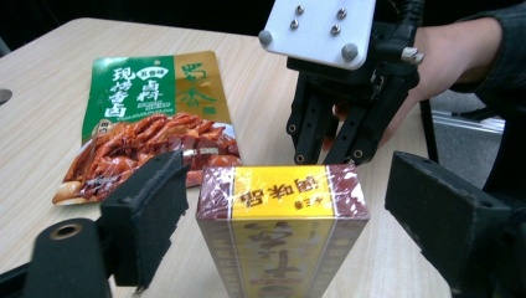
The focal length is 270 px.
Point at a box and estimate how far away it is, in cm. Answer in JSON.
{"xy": [282, 214], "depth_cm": 8.7}
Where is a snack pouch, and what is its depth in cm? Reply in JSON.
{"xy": [158, 108], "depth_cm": 30.4}
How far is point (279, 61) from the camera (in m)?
0.386
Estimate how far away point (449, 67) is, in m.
0.200
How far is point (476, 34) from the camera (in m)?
0.207
